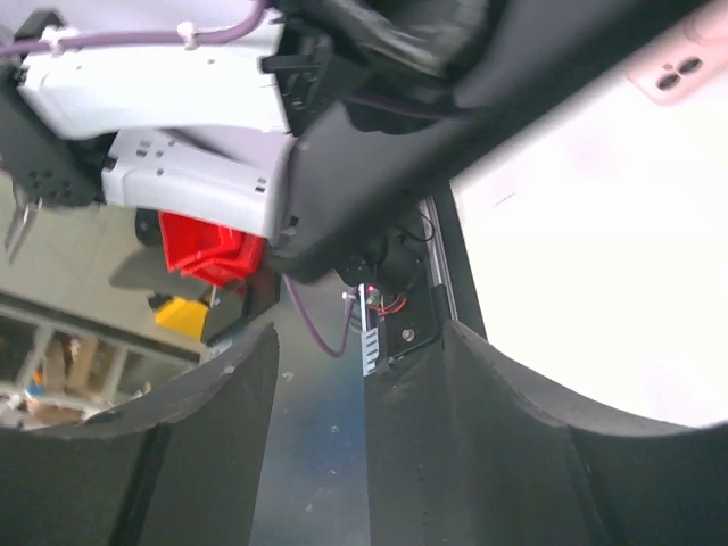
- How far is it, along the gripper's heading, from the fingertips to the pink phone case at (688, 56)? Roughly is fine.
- 31 centimeters.
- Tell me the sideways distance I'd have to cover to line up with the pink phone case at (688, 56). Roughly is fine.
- 28 centimeters right.
